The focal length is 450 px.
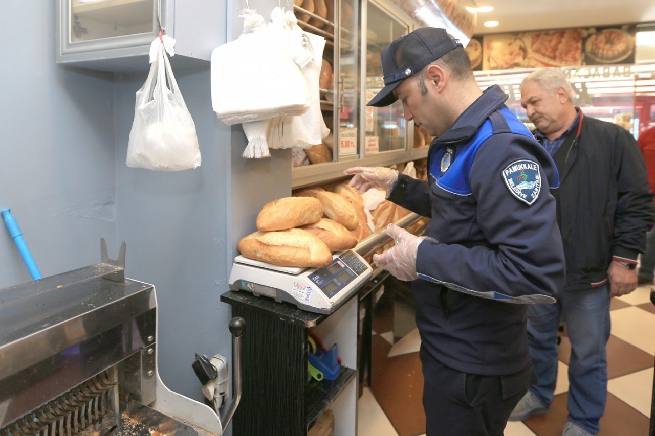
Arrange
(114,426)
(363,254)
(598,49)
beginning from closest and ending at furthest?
1. (114,426)
2. (363,254)
3. (598,49)

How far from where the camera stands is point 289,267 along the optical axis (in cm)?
146

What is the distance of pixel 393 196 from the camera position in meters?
1.79

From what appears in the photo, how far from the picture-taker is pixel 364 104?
103 inches

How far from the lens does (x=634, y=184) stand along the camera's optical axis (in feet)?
6.61

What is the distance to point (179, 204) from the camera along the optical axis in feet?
5.29

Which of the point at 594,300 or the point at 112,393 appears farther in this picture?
the point at 594,300

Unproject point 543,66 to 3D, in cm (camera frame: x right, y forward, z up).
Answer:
(271, 565, 190)

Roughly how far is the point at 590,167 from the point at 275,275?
5.04ft

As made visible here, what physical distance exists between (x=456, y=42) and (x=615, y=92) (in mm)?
5481

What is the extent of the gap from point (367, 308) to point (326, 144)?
857mm

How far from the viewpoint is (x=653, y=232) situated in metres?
4.10

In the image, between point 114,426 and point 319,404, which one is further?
point 319,404

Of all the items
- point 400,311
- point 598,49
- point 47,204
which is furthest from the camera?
point 598,49

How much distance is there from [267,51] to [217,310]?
89 centimetres

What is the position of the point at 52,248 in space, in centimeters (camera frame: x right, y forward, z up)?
(-94, 155, -11)

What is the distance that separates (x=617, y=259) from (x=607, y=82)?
4.53 meters

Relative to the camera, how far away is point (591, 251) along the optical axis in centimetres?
207

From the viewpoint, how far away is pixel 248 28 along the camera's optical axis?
1418mm

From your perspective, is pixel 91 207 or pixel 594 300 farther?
pixel 594 300

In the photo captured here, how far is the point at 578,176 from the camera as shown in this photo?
6.75 feet

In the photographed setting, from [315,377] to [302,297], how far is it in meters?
0.51

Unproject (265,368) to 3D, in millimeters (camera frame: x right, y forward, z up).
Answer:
(-210, 1523, -510)
